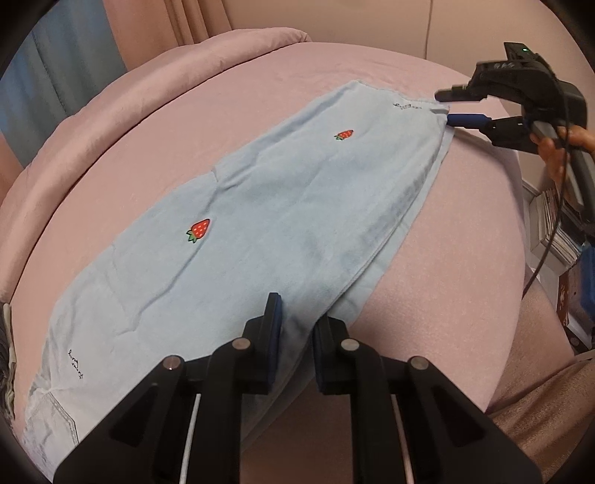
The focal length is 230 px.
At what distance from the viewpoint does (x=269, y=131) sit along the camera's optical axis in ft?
0.704

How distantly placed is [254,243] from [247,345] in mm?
82

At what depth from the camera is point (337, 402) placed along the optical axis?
0.099 metres

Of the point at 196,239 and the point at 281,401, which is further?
the point at 196,239

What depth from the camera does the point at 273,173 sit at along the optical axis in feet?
0.575

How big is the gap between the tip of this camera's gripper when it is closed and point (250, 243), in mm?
49

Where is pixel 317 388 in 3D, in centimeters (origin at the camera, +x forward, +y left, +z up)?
(10.4, -1.0, -7.8)

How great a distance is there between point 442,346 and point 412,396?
70 millimetres

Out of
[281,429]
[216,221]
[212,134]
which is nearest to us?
[281,429]

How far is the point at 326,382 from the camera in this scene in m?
0.066

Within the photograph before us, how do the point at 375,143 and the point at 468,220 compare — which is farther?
the point at 375,143

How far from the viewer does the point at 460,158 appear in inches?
6.99

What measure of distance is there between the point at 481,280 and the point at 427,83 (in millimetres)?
358

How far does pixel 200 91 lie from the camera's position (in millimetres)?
384

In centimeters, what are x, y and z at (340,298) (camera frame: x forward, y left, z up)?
(12.4, -2.3, -3.2)

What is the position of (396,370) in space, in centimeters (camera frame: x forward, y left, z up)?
(6.7, -3.6, -4.7)

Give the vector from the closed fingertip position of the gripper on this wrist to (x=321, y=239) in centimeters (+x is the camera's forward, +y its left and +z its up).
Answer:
(1.1, -1.5, 3.6)

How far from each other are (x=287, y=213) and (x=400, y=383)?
0.409 ft

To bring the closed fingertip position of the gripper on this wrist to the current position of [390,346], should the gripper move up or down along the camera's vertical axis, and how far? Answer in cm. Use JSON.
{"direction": "down", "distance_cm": 2.5}

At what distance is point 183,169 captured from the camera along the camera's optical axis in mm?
227

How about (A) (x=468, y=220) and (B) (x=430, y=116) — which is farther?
(B) (x=430, y=116)

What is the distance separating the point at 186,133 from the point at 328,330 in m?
0.322

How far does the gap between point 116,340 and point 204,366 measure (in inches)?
4.42

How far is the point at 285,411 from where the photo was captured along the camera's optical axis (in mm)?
98

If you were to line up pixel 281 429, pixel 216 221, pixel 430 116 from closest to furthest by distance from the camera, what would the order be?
1. pixel 281 429
2. pixel 216 221
3. pixel 430 116

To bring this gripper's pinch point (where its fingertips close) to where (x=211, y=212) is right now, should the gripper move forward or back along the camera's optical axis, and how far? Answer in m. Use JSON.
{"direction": "forward", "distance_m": 0.037}

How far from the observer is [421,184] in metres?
0.160
